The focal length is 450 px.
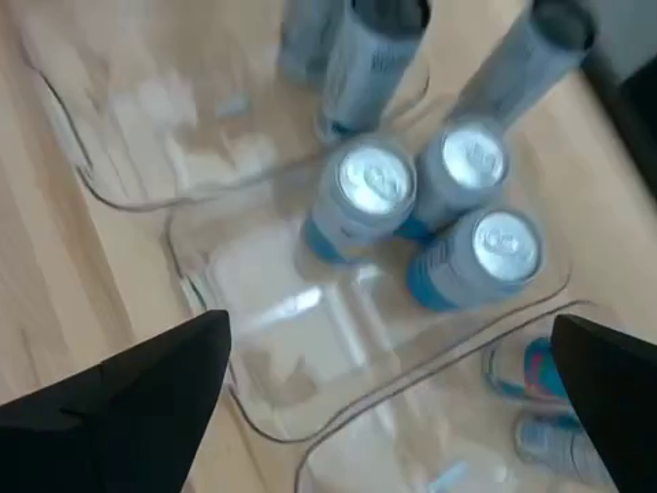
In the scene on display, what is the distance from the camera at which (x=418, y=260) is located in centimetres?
36.6

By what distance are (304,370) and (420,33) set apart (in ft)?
0.86

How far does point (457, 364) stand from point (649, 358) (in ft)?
1.09

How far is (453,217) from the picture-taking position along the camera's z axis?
0.32 metres

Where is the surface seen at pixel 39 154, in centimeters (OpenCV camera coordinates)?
(-23.4, -7.5, 37.0)

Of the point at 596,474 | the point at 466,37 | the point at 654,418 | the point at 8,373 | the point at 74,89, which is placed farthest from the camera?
the point at 466,37

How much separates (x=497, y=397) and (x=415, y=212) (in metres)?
0.19

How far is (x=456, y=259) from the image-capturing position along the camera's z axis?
11.27 inches

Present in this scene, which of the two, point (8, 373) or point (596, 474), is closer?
point (596, 474)

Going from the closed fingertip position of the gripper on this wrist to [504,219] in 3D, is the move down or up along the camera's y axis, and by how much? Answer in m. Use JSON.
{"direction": "up", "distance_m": 0.037}

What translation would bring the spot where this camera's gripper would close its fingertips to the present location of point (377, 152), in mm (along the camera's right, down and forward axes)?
(14, -78, 170)

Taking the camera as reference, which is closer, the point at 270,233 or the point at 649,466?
the point at 649,466

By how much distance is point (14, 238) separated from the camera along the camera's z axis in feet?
1.16

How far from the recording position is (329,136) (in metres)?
0.40

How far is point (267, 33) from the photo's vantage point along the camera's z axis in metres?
0.43

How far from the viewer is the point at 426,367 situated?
1.260 ft

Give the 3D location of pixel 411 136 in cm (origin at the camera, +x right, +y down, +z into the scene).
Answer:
(8.3, -11.0, 43.8)

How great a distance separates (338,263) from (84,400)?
1.085 feet

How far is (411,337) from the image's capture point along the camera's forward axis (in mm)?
389

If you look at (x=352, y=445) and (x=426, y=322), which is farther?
(x=426, y=322)

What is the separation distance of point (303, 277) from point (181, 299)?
0.329ft

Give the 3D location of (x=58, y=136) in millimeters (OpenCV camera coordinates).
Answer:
(-223, -91, 376)

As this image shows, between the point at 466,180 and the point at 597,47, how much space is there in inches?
13.69

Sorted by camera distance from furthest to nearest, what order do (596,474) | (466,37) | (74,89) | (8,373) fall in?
(466,37) > (74,89) > (8,373) > (596,474)

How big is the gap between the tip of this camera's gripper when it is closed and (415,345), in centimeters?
29.4

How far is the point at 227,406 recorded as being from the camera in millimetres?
349

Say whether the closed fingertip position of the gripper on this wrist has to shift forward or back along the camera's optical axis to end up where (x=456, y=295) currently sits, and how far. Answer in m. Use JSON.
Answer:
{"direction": "forward", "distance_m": 0.205}
